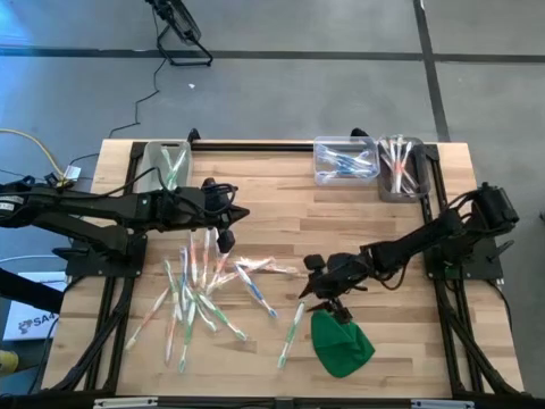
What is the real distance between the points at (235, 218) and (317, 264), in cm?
23.8
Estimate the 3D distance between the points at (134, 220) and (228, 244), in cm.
19.9
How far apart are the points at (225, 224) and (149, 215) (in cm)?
17.1
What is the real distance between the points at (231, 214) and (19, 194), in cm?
42.3
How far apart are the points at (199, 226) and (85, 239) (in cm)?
28.1
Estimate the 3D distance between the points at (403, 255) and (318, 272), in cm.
23.1
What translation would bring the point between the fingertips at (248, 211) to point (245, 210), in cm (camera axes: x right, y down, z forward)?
-0.5, -0.3, -1.2
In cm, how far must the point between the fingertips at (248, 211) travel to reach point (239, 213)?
3.5
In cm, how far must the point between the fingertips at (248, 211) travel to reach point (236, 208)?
3.7
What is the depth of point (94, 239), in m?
0.865
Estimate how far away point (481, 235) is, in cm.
68.8
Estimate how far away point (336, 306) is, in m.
0.889
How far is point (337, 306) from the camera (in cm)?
88.7
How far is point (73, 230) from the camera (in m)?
0.817
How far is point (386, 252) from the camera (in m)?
0.811
